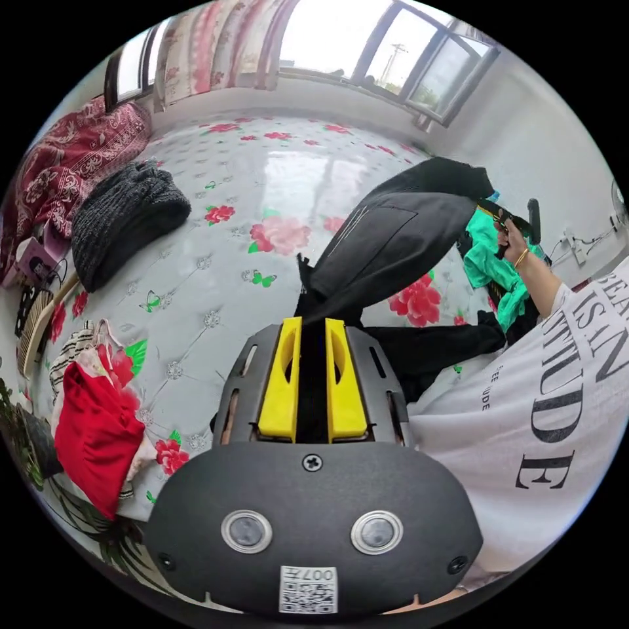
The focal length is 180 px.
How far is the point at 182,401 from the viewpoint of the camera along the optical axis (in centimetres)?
20.4

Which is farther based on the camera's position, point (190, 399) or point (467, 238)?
point (467, 238)

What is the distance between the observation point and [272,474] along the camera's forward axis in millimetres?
41

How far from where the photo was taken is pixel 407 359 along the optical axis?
0.283m

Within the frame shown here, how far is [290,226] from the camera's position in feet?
1.149

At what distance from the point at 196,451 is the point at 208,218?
425 mm

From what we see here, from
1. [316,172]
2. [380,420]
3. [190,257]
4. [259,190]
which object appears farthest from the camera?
[316,172]

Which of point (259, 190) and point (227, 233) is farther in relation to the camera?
point (259, 190)

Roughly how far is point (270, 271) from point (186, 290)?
0.484ft

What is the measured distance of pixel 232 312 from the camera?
0.870 ft

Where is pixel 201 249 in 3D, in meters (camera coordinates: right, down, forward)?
(-0.214, -0.129, 0.289)

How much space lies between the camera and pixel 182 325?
0.783 feet

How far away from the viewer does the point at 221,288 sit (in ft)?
0.899

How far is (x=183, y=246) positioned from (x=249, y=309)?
19.7 centimetres

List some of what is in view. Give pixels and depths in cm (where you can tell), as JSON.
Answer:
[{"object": "green shirt", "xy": [488, 261]}, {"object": "bed", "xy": [217, 276], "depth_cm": 27.9}]

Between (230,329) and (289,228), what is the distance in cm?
23.1

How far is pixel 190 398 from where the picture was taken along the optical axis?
209 mm

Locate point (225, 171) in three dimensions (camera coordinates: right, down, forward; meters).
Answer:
(-0.259, -0.416, 0.384)
